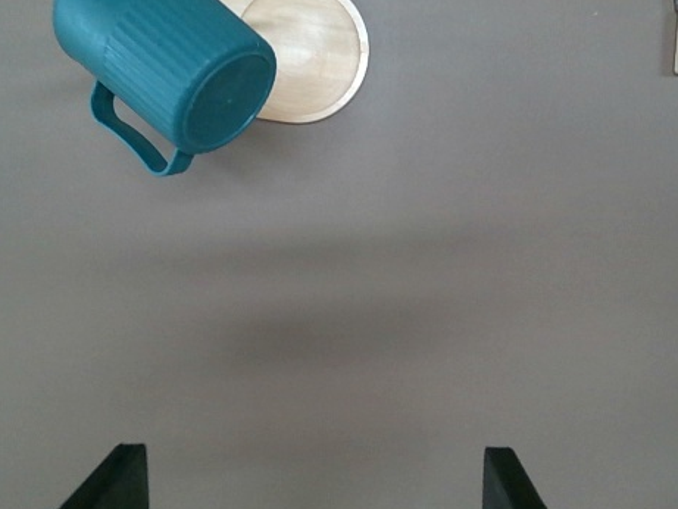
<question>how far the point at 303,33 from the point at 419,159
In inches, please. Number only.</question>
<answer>6.4</answer>
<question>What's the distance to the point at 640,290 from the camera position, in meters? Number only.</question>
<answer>0.601</answer>
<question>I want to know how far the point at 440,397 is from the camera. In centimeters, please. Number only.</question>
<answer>61.9</answer>
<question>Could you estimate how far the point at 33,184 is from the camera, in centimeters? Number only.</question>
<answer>55.3</answer>
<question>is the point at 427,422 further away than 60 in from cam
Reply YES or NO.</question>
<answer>NO.</answer>
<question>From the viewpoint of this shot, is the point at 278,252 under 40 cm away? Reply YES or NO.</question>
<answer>NO.</answer>
